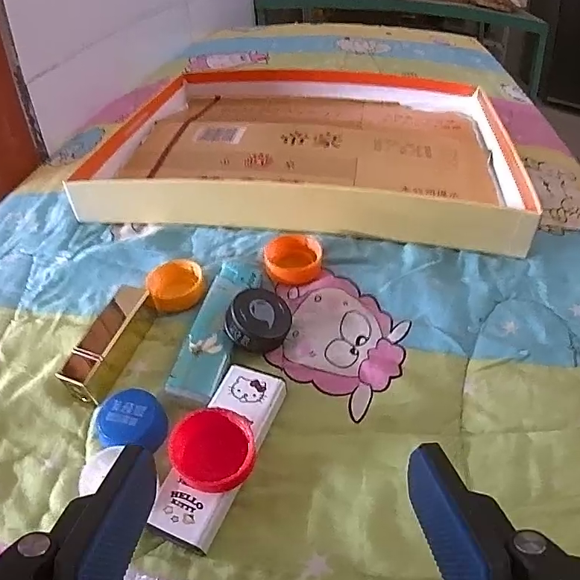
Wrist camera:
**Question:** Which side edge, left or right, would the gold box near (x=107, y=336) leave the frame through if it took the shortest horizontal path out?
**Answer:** left

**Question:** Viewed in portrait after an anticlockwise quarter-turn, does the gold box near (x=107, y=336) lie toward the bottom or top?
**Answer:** bottom

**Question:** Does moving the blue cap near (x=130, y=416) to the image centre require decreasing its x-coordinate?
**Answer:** no

